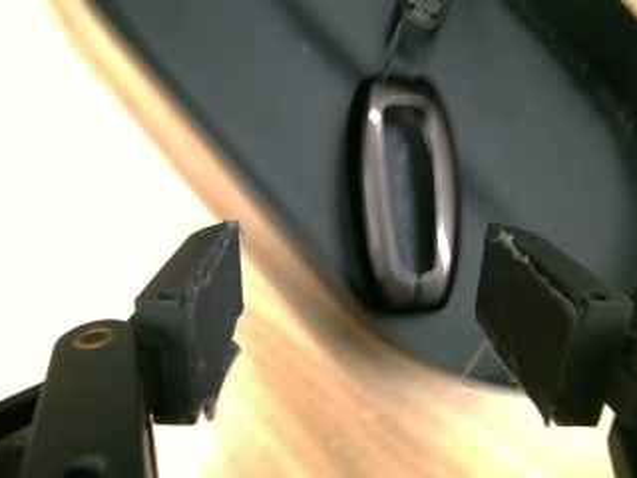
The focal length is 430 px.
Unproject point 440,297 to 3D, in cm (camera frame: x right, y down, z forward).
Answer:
(4.5, 2.2, 15.8)

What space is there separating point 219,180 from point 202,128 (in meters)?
0.022

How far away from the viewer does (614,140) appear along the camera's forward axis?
0.609 ft

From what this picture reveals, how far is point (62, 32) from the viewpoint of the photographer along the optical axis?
0.170m

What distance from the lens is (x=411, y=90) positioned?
0.552 ft

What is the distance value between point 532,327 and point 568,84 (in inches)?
6.10

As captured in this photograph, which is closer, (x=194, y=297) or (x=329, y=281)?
(x=194, y=297)

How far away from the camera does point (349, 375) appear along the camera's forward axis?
0.158m

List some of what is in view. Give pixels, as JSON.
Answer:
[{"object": "small tag", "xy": [423, 10]}, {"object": "metal ring", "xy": [407, 188]}]

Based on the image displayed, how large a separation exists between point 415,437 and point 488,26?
0.174m

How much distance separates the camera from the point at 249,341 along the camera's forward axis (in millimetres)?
156

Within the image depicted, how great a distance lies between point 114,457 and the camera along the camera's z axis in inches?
1.86

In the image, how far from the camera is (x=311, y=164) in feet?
0.557

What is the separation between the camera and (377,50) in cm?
18.0

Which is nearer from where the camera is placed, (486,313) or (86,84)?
(486,313)

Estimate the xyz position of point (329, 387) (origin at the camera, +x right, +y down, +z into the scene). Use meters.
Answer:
(0.004, 0.054, 0.157)

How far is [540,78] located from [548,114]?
17mm

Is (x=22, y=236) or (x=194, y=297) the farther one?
(x=22, y=236)
